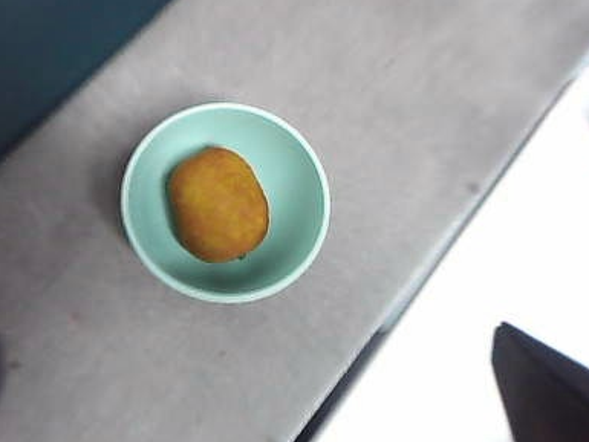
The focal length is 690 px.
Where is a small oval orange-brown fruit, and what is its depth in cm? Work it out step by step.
Position in the image: (219, 204)
Edge pixels: (191, 156), (241, 256)
Apparent span = √((241 − 191)² + (256 − 156)²) = 112 px
Real span ≈ 6.8 cm
Distance from the camera = focal length × real span ÷ apparent span = 690 × 6.8 ÷ 112 = 41.9 cm
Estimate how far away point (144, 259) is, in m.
0.393
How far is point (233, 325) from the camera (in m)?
0.432
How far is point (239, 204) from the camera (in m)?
0.415
